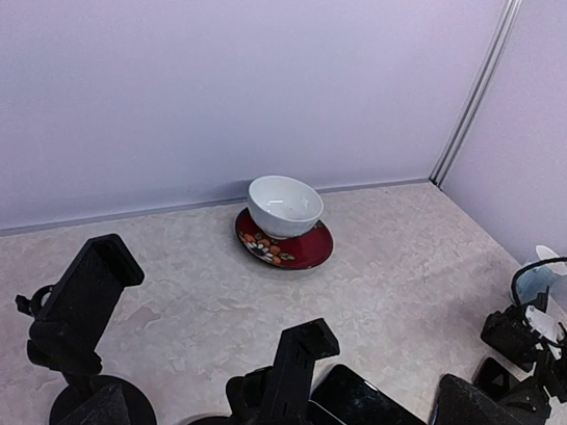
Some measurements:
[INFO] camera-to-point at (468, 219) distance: 0.82 meters
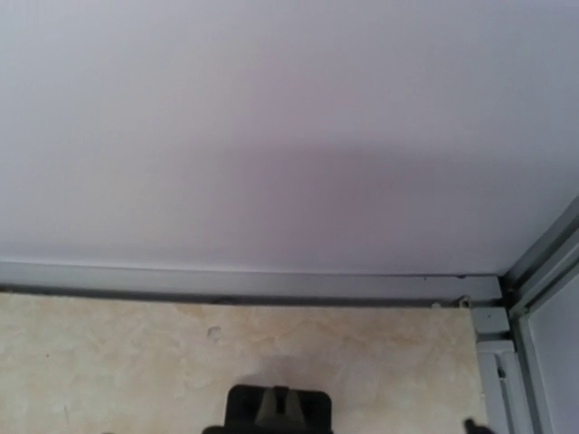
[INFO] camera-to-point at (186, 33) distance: 0.19 meters
